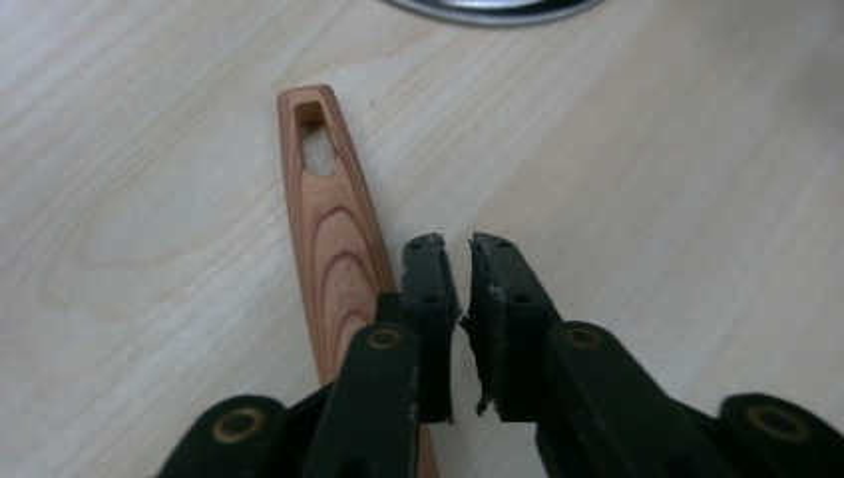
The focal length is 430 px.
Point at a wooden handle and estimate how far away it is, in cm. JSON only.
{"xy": [329, 210], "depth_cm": 11.0}
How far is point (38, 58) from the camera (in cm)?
12.4
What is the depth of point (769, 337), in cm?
13.8
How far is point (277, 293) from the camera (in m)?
0.121
